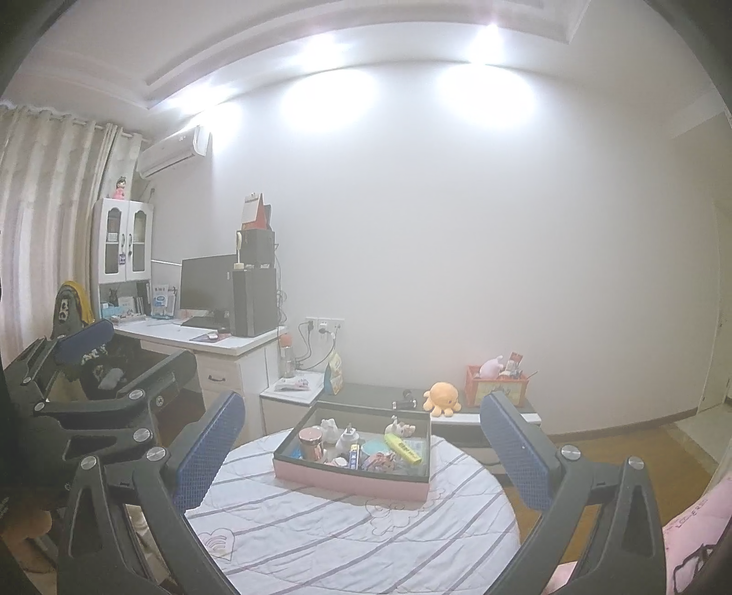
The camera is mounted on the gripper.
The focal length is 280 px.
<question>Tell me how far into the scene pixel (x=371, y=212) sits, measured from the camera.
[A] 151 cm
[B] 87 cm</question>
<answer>[A]</answer>
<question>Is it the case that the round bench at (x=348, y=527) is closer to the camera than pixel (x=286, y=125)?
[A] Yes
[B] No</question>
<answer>[A]</answer>
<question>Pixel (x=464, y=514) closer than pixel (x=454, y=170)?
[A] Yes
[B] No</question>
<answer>[A]</answer>
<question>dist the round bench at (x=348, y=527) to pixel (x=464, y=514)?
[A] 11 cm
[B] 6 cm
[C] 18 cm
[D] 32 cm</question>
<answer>[C]</answer>
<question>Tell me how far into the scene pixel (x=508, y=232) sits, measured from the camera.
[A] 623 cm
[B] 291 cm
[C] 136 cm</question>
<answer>[C]</answer>
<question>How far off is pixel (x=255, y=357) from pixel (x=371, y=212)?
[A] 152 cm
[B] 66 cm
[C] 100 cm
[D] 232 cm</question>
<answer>[C]</answer>
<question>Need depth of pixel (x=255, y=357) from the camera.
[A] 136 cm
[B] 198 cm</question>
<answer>[A]</answer>
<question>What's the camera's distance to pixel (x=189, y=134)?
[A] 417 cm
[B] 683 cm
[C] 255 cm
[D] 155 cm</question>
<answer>[D]</answer>
